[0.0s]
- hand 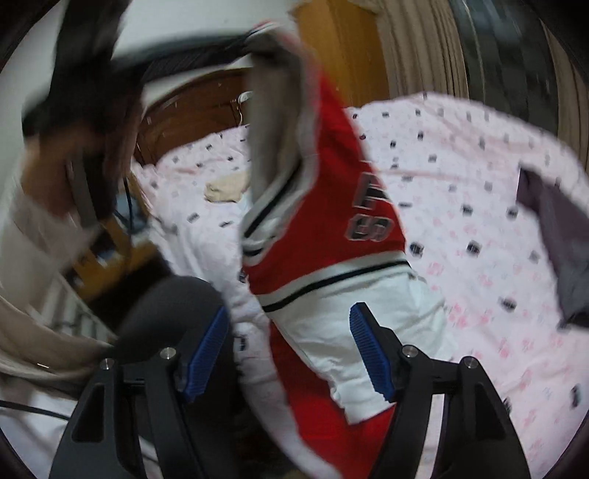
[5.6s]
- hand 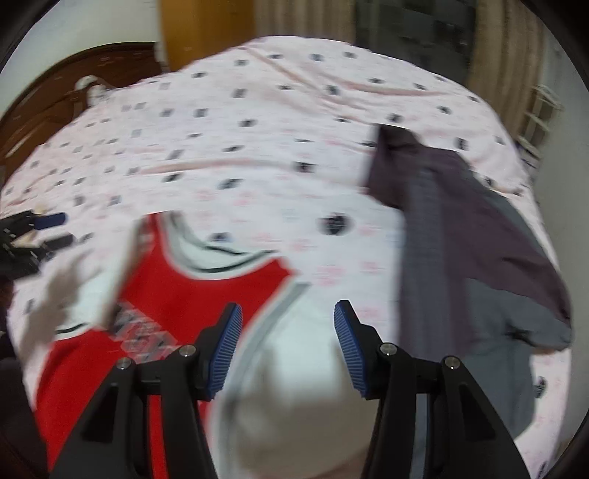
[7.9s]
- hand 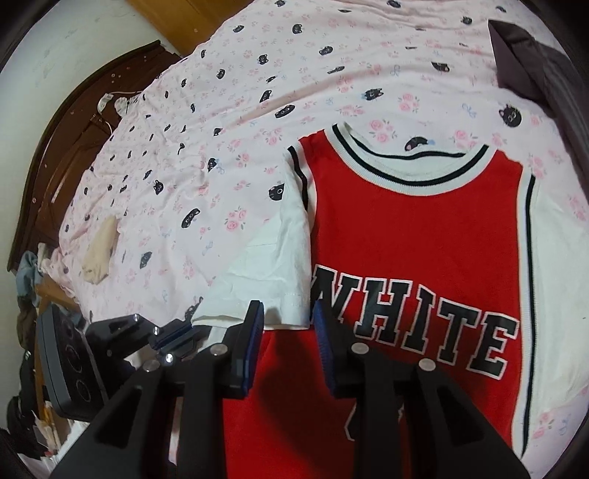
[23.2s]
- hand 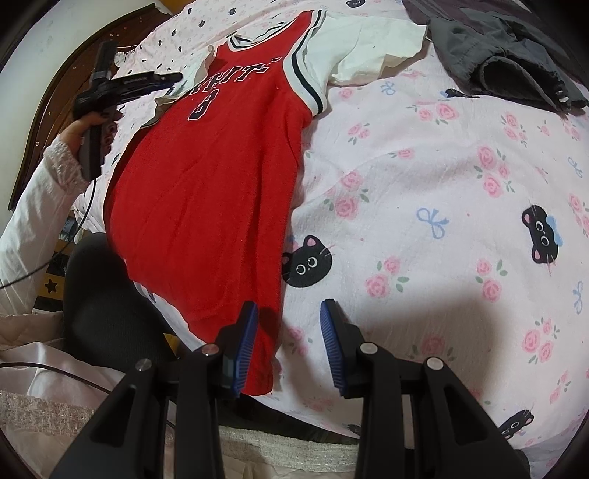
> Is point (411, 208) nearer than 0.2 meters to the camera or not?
yes
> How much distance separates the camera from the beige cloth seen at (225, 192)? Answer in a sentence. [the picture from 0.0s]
The camera sees the beige cloth seen at (225, 192) at a depth of 0.630 meters.
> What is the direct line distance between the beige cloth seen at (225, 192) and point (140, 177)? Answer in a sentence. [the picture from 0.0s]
Point (140, 177) lies at a distance from the beige cloth seen at (225, 192) of about 0.600 meters.
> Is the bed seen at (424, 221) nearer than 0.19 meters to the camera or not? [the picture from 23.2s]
yes
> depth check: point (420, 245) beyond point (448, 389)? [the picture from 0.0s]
yes
